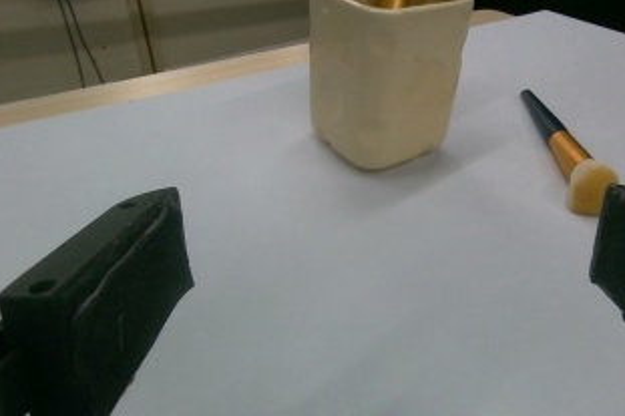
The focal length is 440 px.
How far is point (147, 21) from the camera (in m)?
1.340
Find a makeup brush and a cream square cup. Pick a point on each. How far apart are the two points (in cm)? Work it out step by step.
Makeup brush: pixel (589, 175), depth ≈ 26.5 cm
Cream square cup: pixel (384, 51), depth ≈ 23.9 cm
Offset in the image plane ≈ 14.5 cm
Depth offset = 26.5 - 23.9 = 2.6 cm
Total distance = √(offset in the image plane² + depth offset²) = √(14.5² + 2.6²) = 14.7 cm
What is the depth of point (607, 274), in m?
0.088
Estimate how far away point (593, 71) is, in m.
0.467
